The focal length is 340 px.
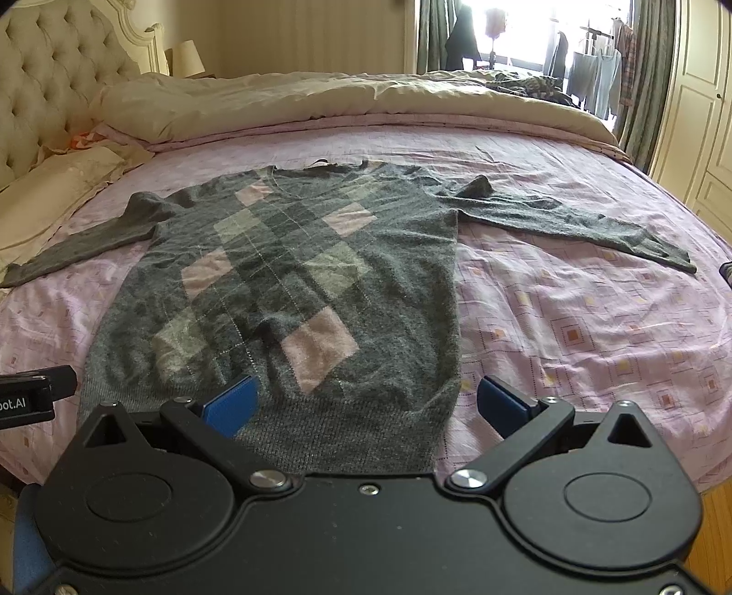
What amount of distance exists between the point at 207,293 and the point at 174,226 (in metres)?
0.181

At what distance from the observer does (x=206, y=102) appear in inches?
33.01

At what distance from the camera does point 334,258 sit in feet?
1.158

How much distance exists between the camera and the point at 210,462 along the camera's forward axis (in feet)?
0.203

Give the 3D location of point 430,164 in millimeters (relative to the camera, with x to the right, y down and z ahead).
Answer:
(108, -246, 580)

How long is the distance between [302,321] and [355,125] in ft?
2.300

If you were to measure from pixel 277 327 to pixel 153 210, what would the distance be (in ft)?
1.133

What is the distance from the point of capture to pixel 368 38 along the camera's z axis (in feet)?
5.751

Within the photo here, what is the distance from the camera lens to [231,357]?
267mm

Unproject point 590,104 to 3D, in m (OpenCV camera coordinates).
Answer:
(1.484, -1.323, 1.666)

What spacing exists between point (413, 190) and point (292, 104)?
54.0 cm

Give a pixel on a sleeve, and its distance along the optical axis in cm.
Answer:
(576, 224), 41.9 cm

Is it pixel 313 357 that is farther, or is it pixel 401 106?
pixel 401 106

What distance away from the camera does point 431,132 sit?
0.763m

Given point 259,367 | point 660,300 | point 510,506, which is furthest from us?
point 660,300

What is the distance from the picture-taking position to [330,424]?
0.229 meters

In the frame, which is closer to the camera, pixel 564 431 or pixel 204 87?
pixel 564 431

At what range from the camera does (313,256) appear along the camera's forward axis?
0.356m
